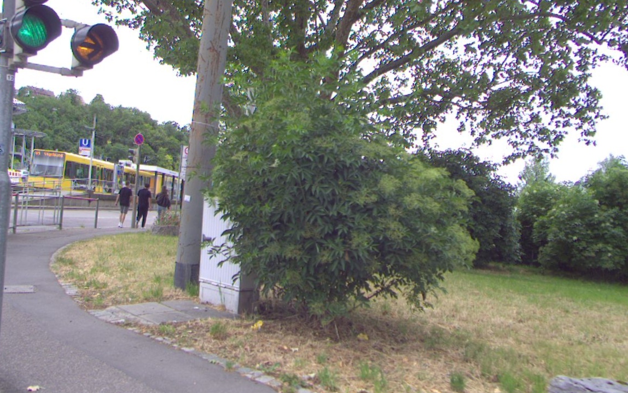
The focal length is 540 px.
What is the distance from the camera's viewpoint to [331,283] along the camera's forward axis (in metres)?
5.11

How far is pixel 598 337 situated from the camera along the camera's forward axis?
294 inches

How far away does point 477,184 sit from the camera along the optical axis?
1808 cm

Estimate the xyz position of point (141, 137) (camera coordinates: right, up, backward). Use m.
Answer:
(-6.79, 2.23, -21.07)

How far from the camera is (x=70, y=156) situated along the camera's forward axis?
119 feet

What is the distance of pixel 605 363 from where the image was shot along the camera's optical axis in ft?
20.6

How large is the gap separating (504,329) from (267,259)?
4.18m

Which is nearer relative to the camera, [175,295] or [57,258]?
[175,295]

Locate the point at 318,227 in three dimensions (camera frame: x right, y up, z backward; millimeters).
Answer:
(35, -278, -4957)

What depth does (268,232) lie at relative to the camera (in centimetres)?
529

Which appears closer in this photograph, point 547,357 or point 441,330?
point 547,357

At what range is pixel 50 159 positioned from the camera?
1412 inches

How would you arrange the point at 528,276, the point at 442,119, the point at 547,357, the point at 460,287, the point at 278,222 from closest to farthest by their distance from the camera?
1. the point at 278,222
2. the point at 547,357
3. the point at 460,287
4. the point at 528,276
5. the point at 442,119

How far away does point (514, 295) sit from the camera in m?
11.5

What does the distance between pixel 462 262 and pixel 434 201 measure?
675 millimetres

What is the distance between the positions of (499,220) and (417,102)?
524 inches

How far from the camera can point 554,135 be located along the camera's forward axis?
19.4 metres

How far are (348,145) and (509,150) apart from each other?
14.7m

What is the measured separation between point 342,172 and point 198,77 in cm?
301

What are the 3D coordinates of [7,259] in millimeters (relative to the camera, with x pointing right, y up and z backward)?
(-2022, -403, -3466)

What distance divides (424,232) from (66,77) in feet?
10.6

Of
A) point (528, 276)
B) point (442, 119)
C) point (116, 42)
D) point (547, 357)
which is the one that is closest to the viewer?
point (116, 42)

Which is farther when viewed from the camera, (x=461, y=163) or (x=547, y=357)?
(x=461, y=163)
